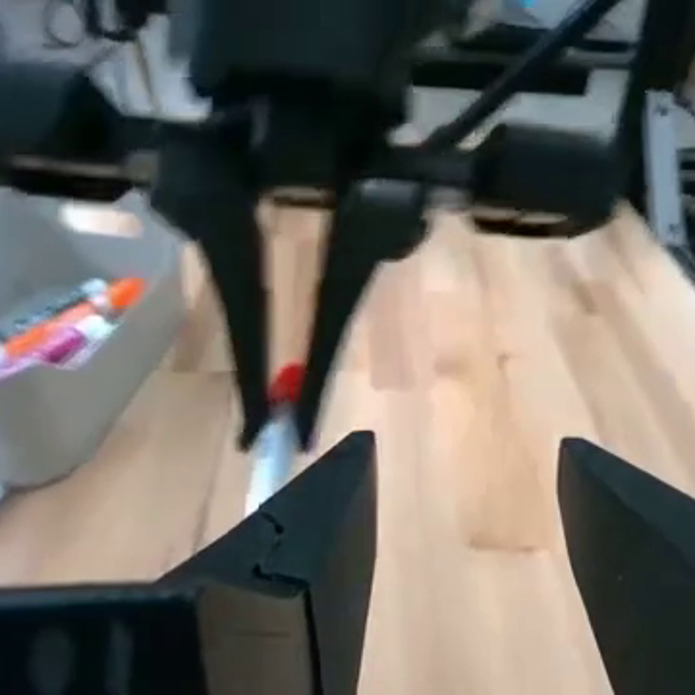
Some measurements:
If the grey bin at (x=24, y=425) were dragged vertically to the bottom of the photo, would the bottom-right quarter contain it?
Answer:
no
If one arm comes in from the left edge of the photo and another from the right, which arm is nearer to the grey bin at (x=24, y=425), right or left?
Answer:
left
